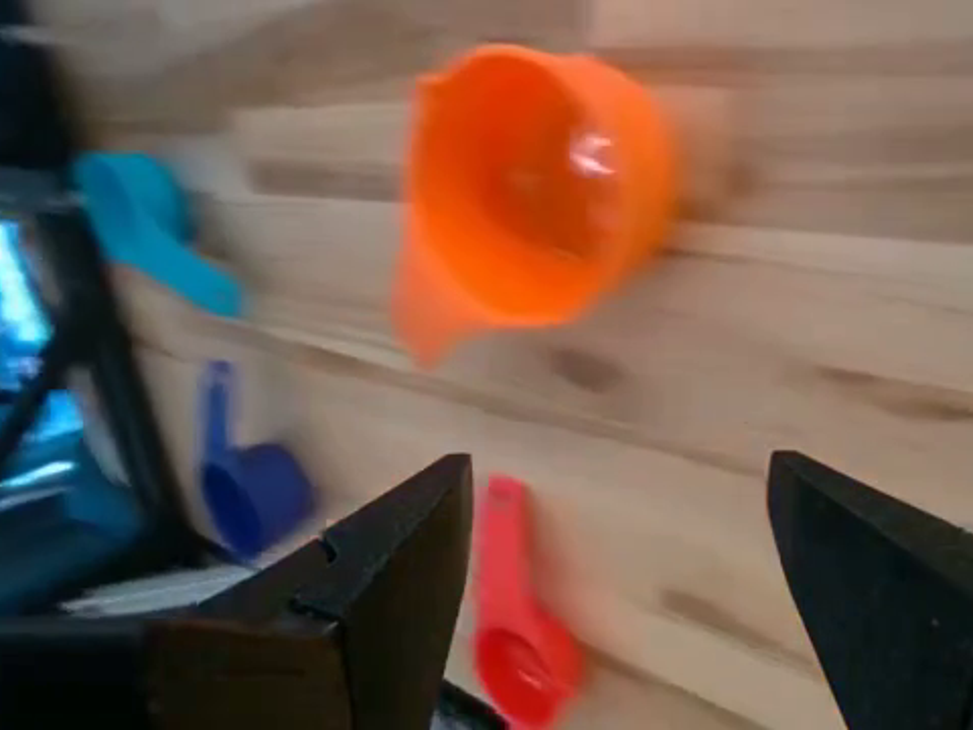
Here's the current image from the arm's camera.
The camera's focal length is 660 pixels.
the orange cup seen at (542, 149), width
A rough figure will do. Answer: 9 centimetres
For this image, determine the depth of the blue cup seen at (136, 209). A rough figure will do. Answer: 39 centimetres
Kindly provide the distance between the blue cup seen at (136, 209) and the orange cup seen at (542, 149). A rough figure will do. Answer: 30 centimetres
